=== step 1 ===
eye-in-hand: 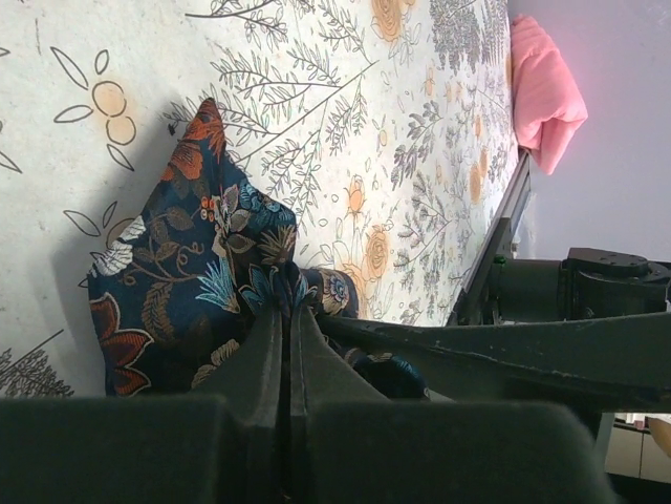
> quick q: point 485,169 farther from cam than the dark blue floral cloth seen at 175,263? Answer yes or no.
Yes
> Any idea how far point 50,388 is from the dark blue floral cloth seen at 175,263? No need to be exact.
4 cm
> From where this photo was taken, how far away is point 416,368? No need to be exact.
15 cm
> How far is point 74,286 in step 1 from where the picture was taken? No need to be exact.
10 cm
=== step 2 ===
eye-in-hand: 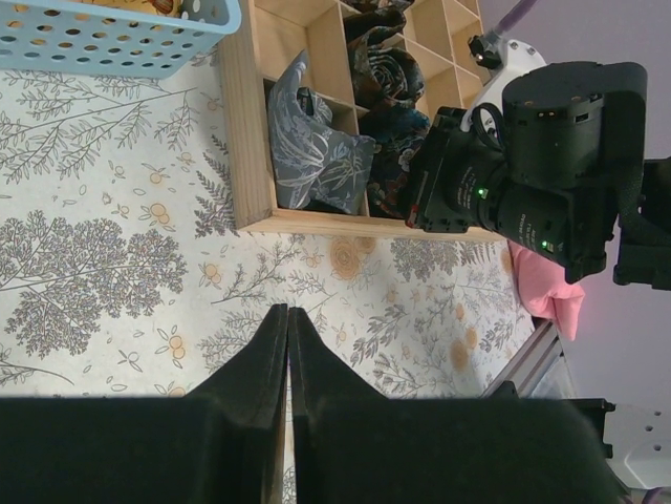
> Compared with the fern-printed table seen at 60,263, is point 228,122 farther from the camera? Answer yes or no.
Yes
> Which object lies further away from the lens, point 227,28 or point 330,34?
Point 330,34
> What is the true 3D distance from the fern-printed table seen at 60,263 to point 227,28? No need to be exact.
18 cm
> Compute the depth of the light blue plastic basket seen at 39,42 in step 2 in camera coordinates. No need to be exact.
24 cm
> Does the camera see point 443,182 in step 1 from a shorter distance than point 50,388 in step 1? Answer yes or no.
No
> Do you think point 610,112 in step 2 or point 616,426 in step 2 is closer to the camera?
Point 610,112 in step 2
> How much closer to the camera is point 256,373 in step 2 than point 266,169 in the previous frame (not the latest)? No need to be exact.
8 cm
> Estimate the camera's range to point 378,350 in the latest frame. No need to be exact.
46 cm
